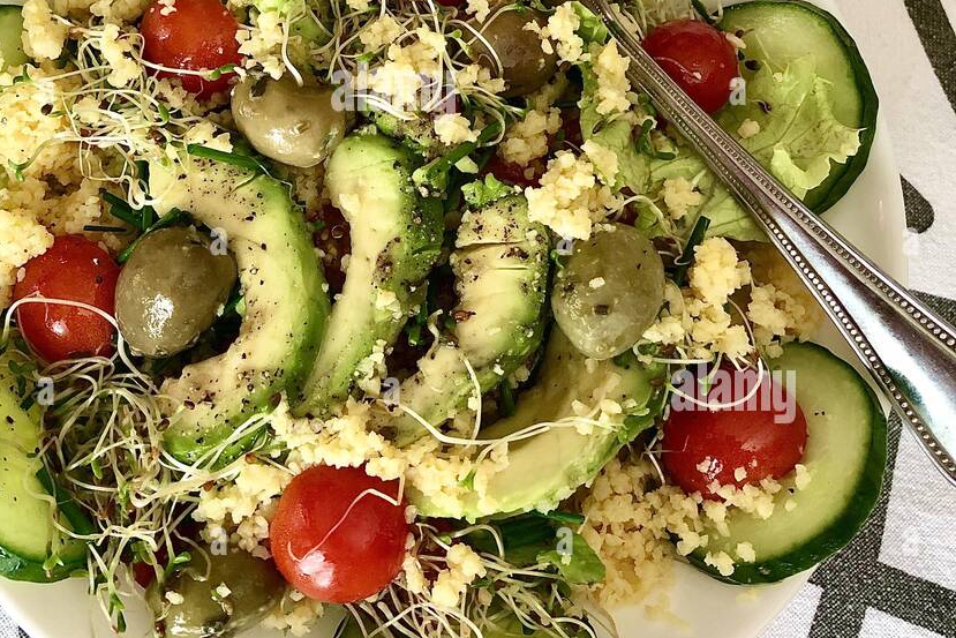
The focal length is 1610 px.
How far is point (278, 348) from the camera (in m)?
0.35
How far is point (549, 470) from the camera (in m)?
0.35
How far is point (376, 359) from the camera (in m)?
0.35
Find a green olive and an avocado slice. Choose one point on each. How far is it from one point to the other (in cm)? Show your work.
Green olive: pixel (213, 595), depth ~ 35.6 cm
Avocado slice: pixel (263, 295), depth ~ 35.8 cm
Gap in the image plane ~ 6.7 cm
Depth gap = 35.8 - 35.6 = 0.2 cm
Total distance = sqrt(gap in the image plane**2 + depth gap**2) = sqrt(6.7**2 + 0.2**2) = 6.7 cm
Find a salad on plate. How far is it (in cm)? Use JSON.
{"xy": [385, 285], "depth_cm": 35.7}
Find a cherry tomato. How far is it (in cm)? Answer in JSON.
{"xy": [734, 433], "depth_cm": 36.6}
